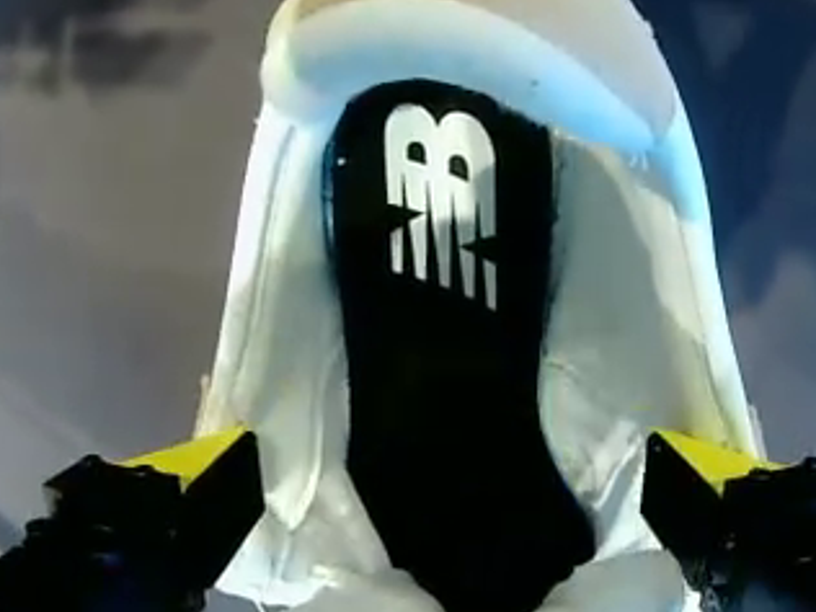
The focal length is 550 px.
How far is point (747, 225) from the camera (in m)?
0.164
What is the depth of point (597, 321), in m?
0.133
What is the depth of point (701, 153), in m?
0.160
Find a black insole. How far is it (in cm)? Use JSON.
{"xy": [437, 174], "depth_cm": 13.2}
